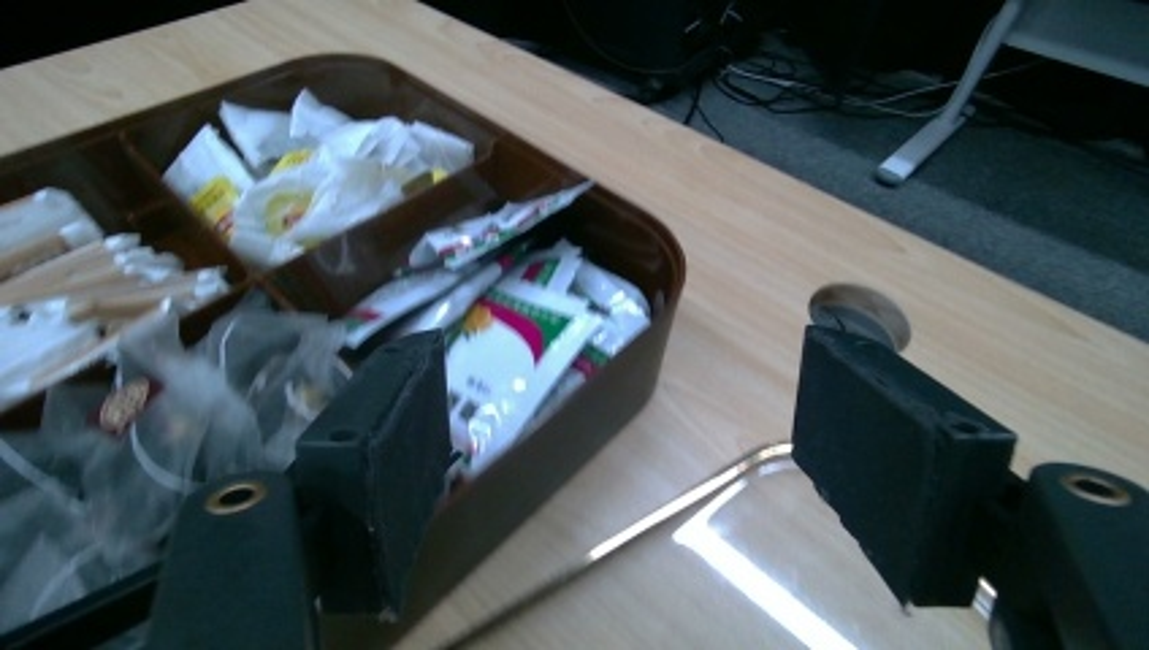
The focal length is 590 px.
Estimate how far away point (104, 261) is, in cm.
24.4
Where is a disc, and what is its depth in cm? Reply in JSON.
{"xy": [860, 315], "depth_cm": 30.2}
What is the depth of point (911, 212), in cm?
141.6
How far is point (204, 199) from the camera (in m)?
0.276
